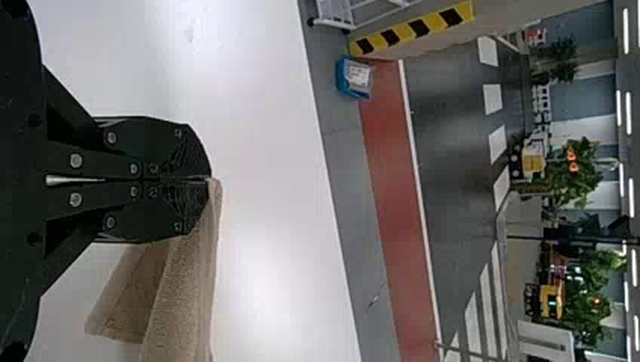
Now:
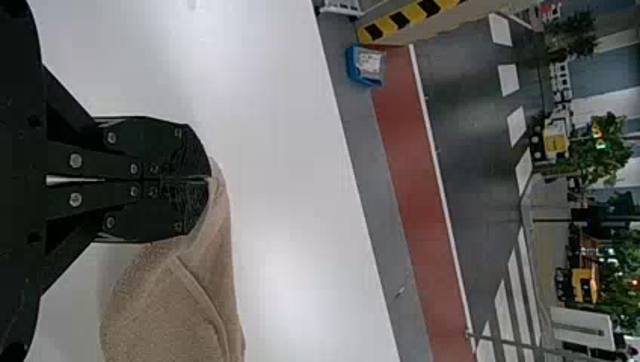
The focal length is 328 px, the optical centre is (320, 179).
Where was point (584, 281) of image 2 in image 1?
[551, 297]
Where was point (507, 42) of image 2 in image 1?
[494, 63]
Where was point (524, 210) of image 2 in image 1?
[499, 226]
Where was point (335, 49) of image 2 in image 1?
[325, 60]
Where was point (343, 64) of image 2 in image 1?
[332, 75]
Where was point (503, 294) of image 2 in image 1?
[473, 307]
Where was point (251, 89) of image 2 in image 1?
[239, 115]
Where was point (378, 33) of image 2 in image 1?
[368, 48]
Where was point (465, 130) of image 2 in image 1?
[447, 146]
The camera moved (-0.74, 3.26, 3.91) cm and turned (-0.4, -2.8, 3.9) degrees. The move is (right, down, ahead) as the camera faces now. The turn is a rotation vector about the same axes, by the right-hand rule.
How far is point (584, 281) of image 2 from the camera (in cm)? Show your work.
Match in image 1: (551, 297)
Lens distortion: small
With the camera's turn undone = (551, 297) rotated by (0.4, 2.8, -3.9) degrees = (583, 282)
Shift in x = 583 − 584 = -1 px, too small to triangulate
Depth by eye ≈ 728.5 cm
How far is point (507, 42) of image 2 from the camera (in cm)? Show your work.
Match in image 1: (494, 63)
Lens distortion: small
With the camera's turn undone = (494, 63) rotated by (0.4, 2.8, -3.9) degrees = (507, 45)
Shift in y = 45 − 42 = 3 px, too small to triangulate
Depth by eye ≈ 675.4 cm
